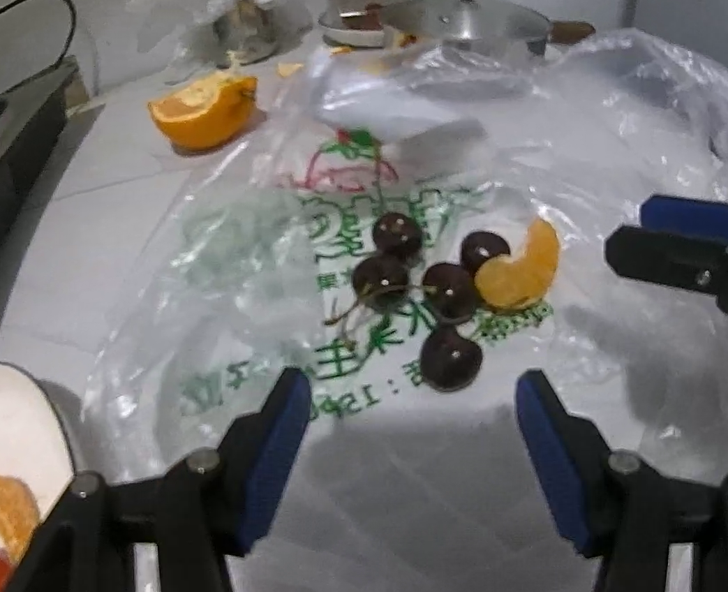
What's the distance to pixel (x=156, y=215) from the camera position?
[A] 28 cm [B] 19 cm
[A]
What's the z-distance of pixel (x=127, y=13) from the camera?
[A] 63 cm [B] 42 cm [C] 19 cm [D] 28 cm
[B]
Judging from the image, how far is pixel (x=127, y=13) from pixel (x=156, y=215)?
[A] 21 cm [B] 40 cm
[B]
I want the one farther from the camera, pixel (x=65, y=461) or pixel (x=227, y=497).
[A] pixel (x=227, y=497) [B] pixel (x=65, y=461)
[B]
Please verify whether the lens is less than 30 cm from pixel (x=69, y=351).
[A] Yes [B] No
[A]
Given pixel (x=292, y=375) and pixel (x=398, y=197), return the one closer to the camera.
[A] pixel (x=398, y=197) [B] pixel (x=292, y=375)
[B]
